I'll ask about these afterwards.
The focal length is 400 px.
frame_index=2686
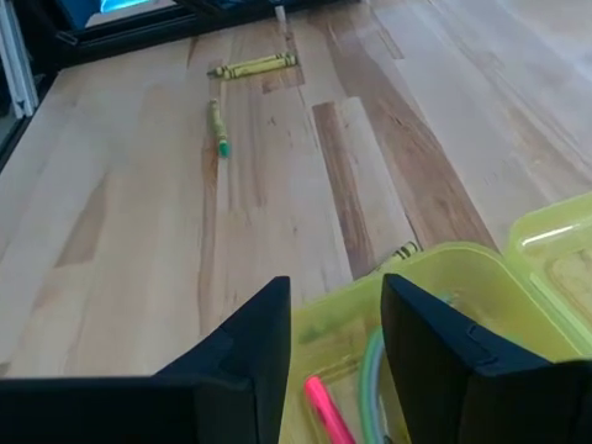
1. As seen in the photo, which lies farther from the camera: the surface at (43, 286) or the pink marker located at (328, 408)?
The surface at (43, 286).
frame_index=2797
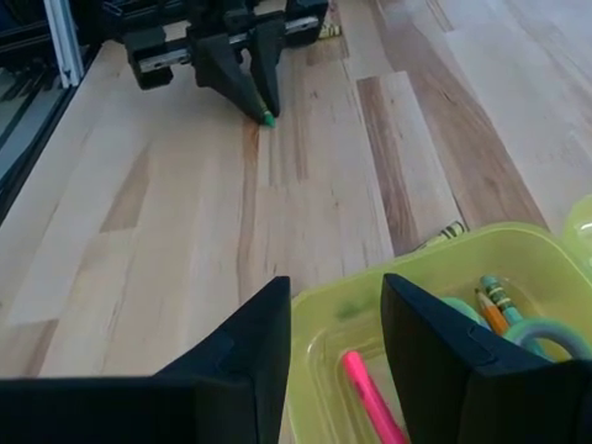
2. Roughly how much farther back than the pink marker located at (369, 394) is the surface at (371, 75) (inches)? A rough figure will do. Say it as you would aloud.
Seven inches.
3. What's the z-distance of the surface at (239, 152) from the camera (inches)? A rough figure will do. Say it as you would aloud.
Thirteen inches.
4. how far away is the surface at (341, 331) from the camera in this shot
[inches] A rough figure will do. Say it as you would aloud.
Eight inches.
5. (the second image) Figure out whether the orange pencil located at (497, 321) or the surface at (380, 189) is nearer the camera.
The orange pencil located at (497, 321).
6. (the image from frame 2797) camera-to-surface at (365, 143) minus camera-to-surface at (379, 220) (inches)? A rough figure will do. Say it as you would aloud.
Two inches.
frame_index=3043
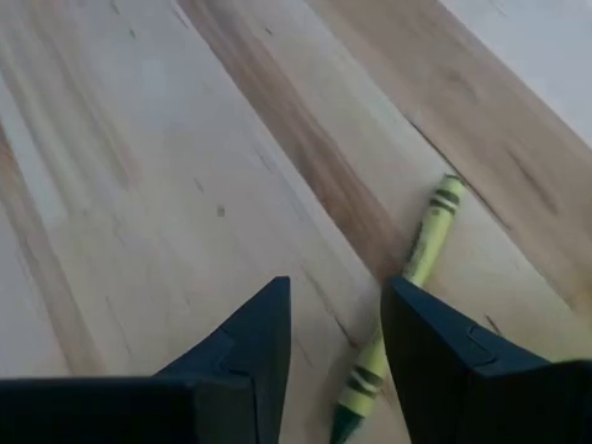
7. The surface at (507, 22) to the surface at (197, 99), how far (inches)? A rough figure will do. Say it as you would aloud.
Five inches.
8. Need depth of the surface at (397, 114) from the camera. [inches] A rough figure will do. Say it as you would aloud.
Six inches.
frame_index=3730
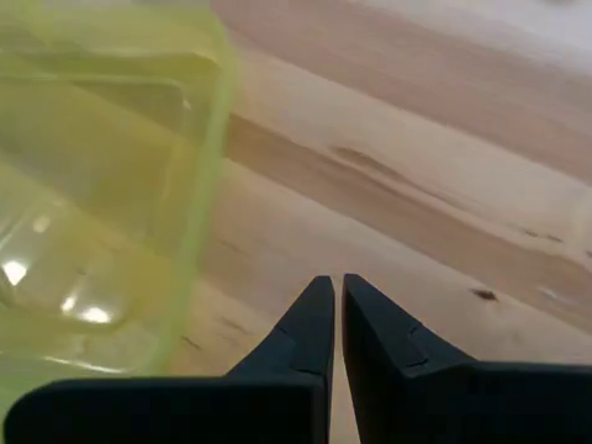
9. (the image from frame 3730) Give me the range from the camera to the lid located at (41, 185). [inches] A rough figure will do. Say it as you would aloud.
Seven inches.
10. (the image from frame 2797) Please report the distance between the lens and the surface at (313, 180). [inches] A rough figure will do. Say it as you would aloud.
Eleven inches.
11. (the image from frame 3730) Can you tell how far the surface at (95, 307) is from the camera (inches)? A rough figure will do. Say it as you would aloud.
Six inches.
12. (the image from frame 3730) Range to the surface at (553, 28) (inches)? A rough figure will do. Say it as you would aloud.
Six inches.
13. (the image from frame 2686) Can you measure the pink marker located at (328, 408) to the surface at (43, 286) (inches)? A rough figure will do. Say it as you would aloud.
Nine inches.
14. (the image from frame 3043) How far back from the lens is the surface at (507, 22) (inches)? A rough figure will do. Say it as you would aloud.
Six inches.
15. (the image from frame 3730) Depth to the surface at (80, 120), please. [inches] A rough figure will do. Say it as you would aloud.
Seven inches.
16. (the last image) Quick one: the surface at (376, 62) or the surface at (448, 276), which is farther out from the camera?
The surface at (376, 62).
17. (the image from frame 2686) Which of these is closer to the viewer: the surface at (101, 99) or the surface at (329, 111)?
The surface at (329, 111).
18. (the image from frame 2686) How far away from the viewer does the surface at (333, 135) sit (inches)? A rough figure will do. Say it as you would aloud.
Thirteen inches.
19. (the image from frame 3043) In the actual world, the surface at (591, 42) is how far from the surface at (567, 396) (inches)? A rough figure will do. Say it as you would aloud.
Six inches.
